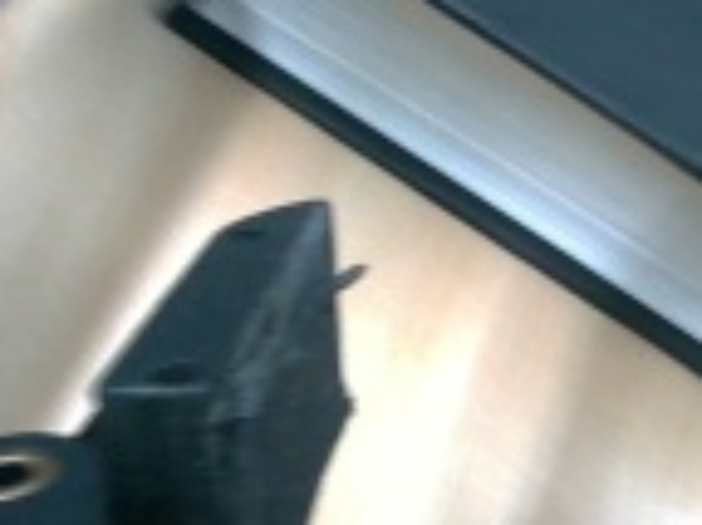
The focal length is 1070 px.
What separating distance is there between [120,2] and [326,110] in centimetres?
3.5

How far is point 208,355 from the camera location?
0.078 metres

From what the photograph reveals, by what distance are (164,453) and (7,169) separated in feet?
0.286

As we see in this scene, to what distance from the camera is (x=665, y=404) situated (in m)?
0.138

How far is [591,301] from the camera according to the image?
5.70 inches

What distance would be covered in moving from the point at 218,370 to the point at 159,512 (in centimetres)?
1.1

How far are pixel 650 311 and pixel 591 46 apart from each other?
0.134 ft

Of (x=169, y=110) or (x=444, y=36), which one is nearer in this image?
(x=444, y=36)

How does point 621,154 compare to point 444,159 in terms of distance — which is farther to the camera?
point 444,159

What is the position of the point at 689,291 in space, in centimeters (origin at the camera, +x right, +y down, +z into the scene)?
(4.5, 0.4, 13.6)

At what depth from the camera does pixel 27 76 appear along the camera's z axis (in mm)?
160

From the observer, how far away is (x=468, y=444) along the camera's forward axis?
13.5 cm

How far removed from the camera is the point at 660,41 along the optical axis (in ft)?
0.403

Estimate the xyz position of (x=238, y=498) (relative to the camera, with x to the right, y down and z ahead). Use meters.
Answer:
(-0.008, 0.016, 0.076)

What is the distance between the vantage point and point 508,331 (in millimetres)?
143

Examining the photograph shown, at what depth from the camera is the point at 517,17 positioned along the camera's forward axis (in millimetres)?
124

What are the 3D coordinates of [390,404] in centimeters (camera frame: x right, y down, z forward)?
(0.5, 1.8, 13.7)

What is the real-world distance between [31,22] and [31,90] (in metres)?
0.012

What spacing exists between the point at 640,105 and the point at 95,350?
2.89 inches

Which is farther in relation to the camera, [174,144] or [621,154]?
[174,144]

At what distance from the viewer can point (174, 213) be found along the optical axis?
0.150 meters
